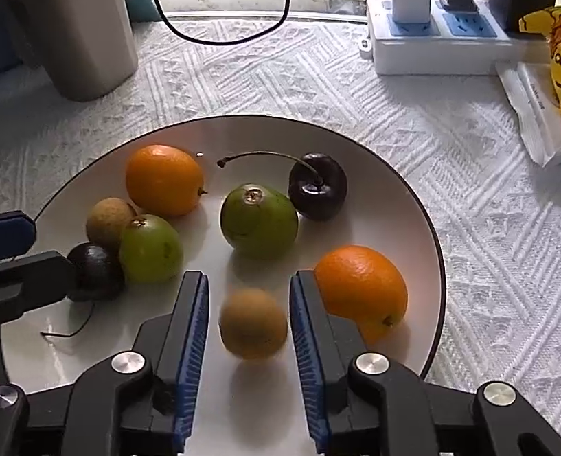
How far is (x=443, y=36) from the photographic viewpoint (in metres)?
0.239

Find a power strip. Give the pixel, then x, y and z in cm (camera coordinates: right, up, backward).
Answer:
[440,47], at (10.5, 11.3, -24.0)

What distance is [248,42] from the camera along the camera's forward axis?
305 millimetres

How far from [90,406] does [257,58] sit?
274 mm

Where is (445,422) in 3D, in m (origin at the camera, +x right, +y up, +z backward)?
(0.032, -0.038, -0.072)

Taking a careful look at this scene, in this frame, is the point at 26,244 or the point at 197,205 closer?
the point at 26,244

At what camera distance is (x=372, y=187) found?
0.587 feet

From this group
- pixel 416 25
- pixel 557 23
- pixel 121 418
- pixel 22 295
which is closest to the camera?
pixel 121 418

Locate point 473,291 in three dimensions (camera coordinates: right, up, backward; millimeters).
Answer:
(83, -29, -168)

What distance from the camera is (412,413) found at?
0.070 metres

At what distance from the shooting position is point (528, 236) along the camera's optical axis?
178 millimetres

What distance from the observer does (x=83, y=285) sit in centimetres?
16.1

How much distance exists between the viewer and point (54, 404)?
0.232 feet

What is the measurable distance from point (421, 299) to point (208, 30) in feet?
0.936

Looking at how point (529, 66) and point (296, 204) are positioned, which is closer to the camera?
point (296, 204)

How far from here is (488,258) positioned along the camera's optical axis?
0.576 feet

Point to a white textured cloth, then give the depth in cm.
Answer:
(495,204), 19.1 cm

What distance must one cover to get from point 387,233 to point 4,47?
362 millimetres

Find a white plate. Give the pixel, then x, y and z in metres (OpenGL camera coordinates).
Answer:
[393, 183], at (0.048, 0.018, -0.172)

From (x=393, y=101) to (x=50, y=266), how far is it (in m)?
0.210
